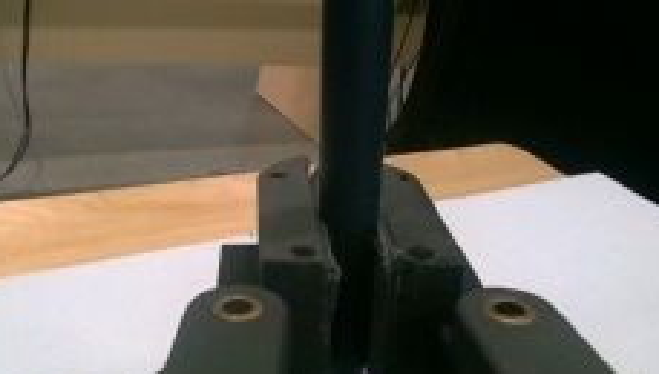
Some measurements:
[request] how far away is pixel column 15, row 228 from the camera in this shot
[reply] 36.9 cm
[request] Which has the larger distance to the camera, pixel column 530, row 315 or pixel column 289, row 136?
[reply] pixel column 289, row 136
[request] How far is pixel column 404, row 44 from where the picture was taken?
[reply] 189.3 cm
